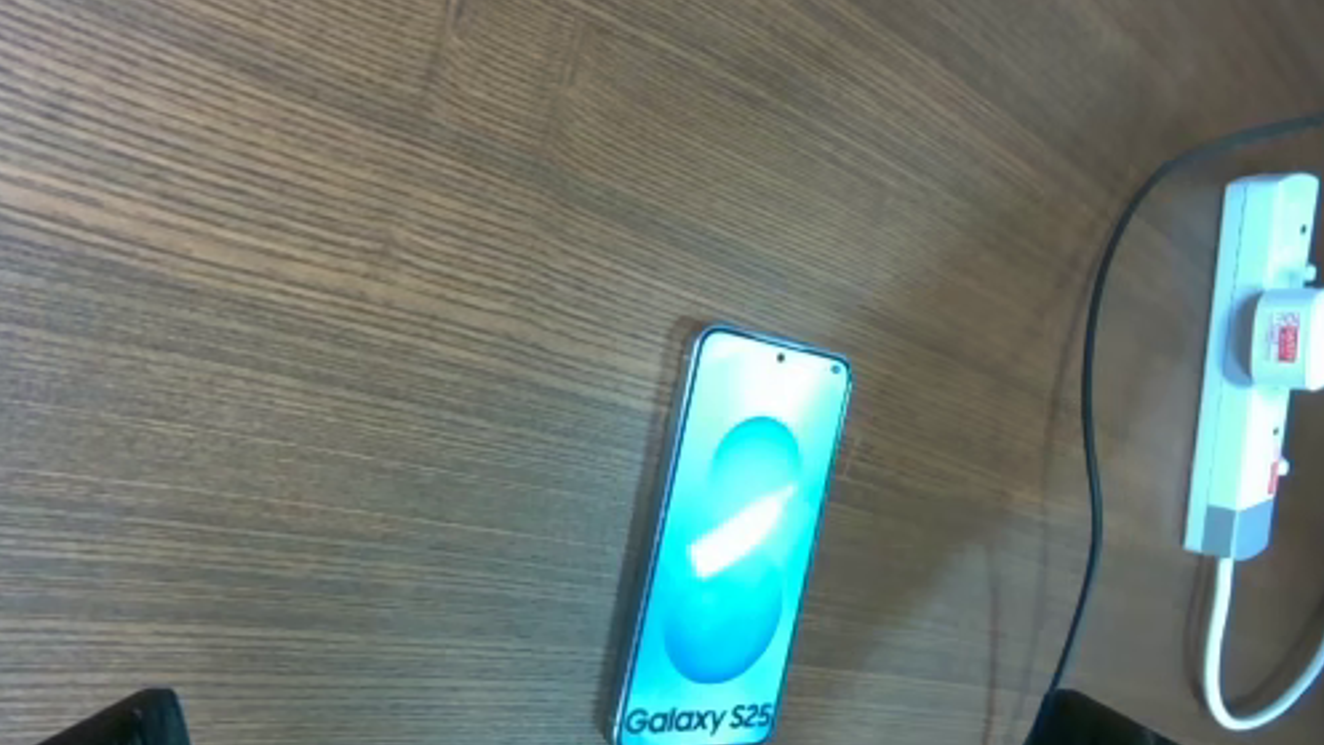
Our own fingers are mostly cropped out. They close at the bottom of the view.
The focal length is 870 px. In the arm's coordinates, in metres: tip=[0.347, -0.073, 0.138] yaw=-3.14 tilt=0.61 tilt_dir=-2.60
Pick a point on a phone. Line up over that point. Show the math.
Phone: at (762, 409)
Where the gripper would land: (310, 475)
Error right in the image ≈ 0.146 m
Error up in the image ≈ 0.009 m
Image right, in the arm's axes = (cos(yaw), sin(yaw)) = (cos(-3.14), sin(-3.14)) = (-1.000, -0.002)
Image up, in the arm's axes = (-sin(yaw), cos(yaw)) = (0.002, -1.000)
Move = error right * image right + error up * image up = 0.146 * (-1.000, -0.002) + 0.009 * (0.002, -1.000) = (-0.146, -0.009) m
Target = tip + move = (0.347, -0.073) + (-0.146, -0.009) = (0.201, -0.082) m
Distance to move = sqrt((-0.146)^2 + (-0.009)^2) = 0.146 m
Lined up before the move (within 0.02 m)? 0.146 >= 0.02, so no
